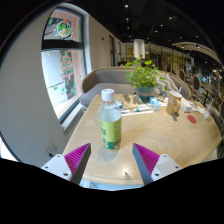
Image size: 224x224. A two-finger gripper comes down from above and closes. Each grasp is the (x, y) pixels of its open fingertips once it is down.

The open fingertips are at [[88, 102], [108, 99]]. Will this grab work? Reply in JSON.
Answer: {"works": false, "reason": "finger_hits_object"}

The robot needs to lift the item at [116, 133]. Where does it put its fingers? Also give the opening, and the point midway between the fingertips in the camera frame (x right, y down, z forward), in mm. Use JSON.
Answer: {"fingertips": [[97, 101], [119, 104]], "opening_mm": 62, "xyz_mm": [-12, -21, 221]}

